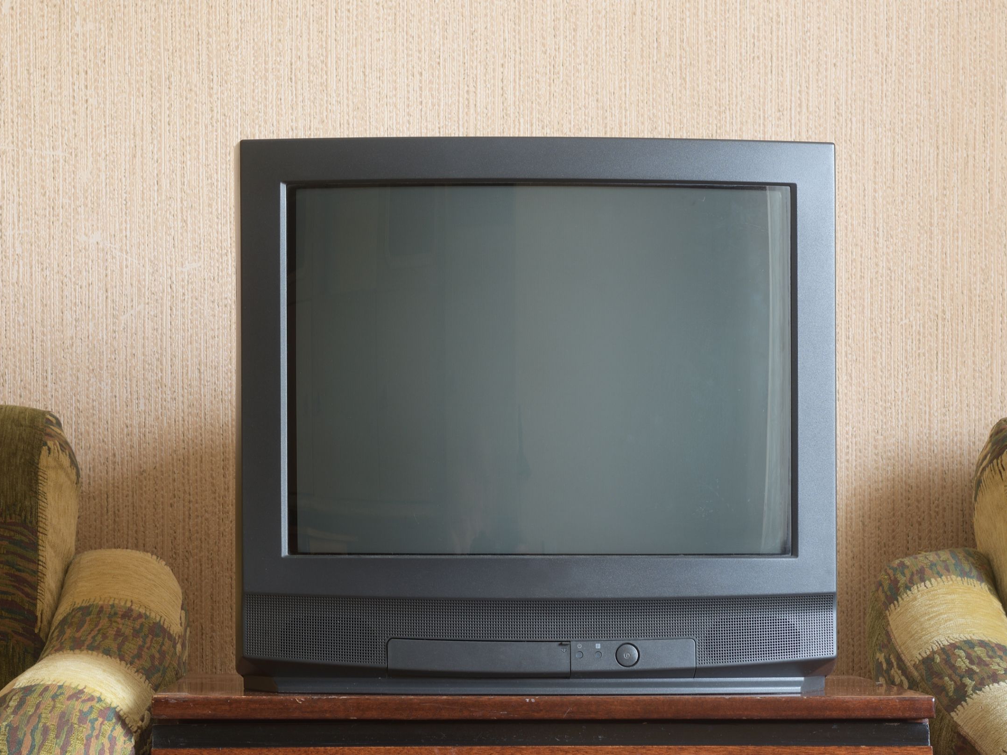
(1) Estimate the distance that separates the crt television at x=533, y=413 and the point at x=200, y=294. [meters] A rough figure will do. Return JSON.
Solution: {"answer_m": 0.7}
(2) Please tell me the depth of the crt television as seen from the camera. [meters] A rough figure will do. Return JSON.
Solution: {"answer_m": 1.7}
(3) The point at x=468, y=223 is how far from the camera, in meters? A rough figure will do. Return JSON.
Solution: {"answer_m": 1.7}
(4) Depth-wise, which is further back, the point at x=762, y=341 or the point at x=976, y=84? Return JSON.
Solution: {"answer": "point at x=976, y=84"}
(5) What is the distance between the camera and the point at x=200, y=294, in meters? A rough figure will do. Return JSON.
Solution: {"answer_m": 2.2}
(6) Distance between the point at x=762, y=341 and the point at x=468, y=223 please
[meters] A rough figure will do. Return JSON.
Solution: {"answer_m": 0.3}
